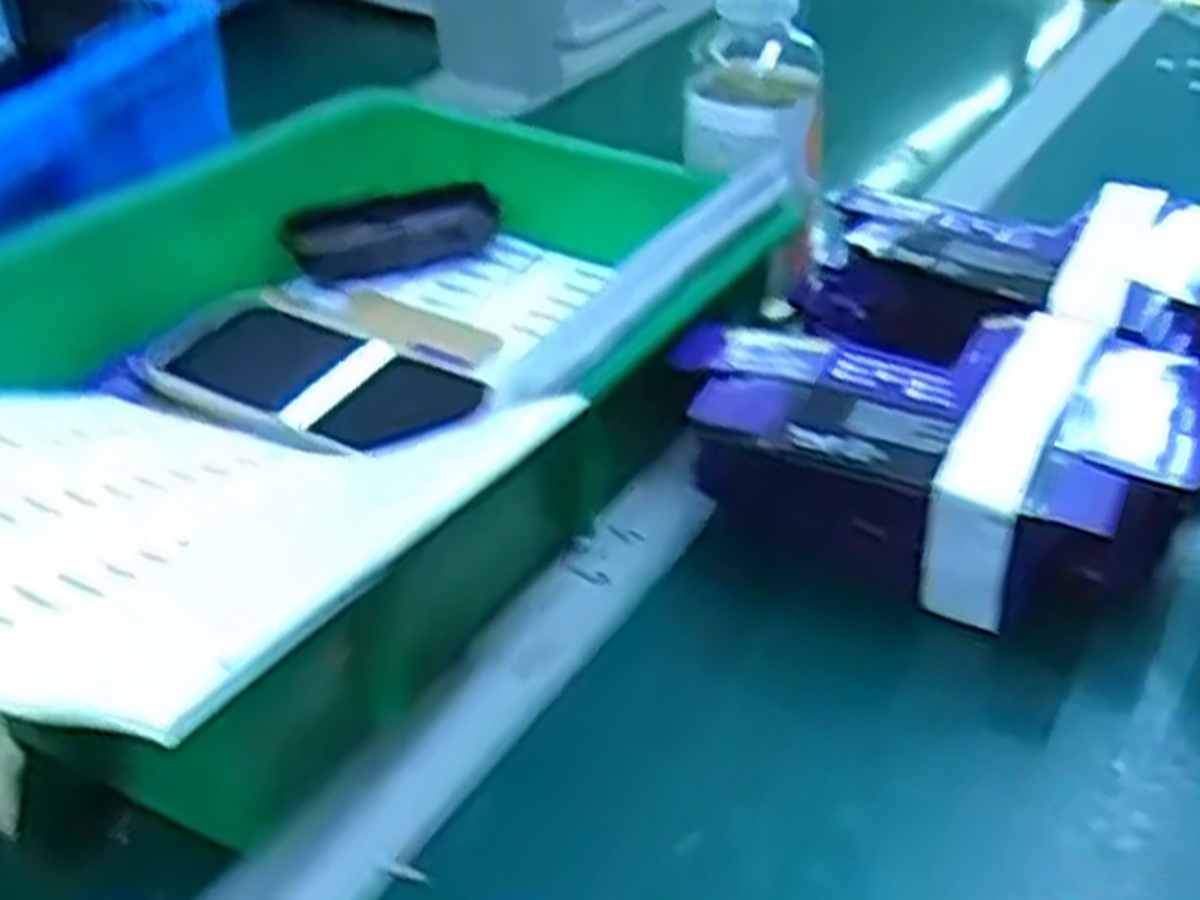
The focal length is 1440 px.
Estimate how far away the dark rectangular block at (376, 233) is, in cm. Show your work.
Edge pixels: (284, 247), (499, 208)
True size ≈ 11.4 cm
Size in pixels = √((499 − 284)² + (247 − 208)²) = 219 px
Distance from the camera = focal length × true size / size in pixels = 1440 × 11.4 / 219 = 75.0 cm
